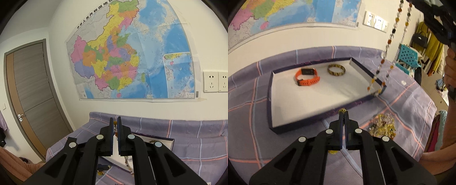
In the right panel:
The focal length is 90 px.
1. What is the depth value of the purple plaid bench at (413, 102)? A rough figure will do.
roughly 25 cm
2. What's the difference between how far the shallow navy tray at (270, 91) is and how far point (326, 142) is from the camera? A rough figure will do.
roughly 10 cm
3. Roughly how far is the purple plaid bench at (413, 102) from point (374, 122) in the actual scene? A rough figure will do.
roughly 21 cm
4. Is point (374, 122) or is point (273, 65) the farther one from the camera?
point (273, 65)
5. how far away is point (356, 36) from the camera in this shot
A rough figure will do.
roughly 39 cm
